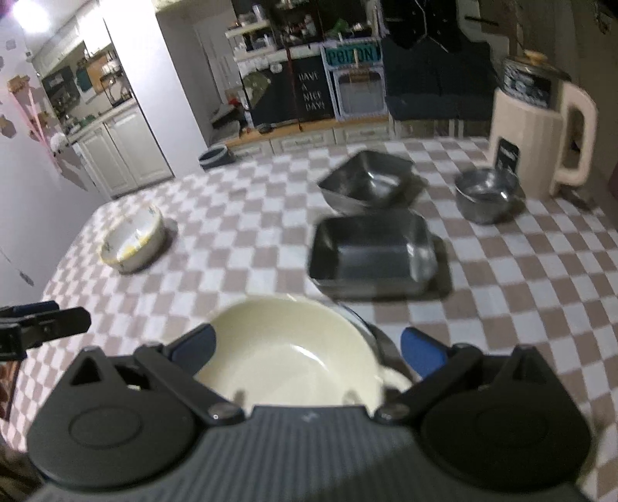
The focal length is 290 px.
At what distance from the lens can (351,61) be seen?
1.507 meters

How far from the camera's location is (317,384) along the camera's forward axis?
9.90 inches

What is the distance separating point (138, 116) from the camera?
1812 mm

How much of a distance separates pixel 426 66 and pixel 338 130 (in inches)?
30.88

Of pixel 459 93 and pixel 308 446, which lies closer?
pixel 308 446

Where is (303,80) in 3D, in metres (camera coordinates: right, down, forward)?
(-0.040, -1.243, 1.687)

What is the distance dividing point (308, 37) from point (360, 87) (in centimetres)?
51.1

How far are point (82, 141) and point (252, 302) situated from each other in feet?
9.571

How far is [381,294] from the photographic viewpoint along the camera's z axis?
290 mm

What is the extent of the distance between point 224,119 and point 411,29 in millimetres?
1583

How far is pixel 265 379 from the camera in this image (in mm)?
265

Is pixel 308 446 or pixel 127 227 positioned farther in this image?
pixel 127 227

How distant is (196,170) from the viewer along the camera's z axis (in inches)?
87.03

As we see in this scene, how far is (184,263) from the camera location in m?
0.418

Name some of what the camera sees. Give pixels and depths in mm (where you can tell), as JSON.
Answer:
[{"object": "cream two-handled bowl", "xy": [294, 355], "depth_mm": 276}, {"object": "small steel bowl", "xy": [485, 193], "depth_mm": 370}, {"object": "dark-rimmed plate", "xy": [359, 319]}, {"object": "flowered bowl", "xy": [133, 241]}, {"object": "cream jug", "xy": [541, 139], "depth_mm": 279}, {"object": "steel tray", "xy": [373, 257], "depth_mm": 346}]

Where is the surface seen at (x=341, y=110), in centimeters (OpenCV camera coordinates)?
(22.2, -106.0, 179.6)

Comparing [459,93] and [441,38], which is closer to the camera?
[441,38]

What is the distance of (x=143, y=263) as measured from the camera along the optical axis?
1.421 feet
